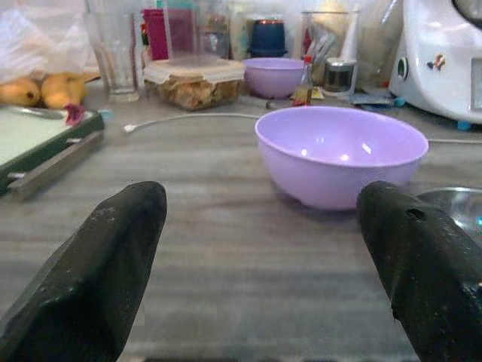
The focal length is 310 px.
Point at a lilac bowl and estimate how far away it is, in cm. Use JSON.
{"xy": [340, 154], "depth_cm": 30.4}
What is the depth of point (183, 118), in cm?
48.2
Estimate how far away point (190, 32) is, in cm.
56.6
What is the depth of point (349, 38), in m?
0.630
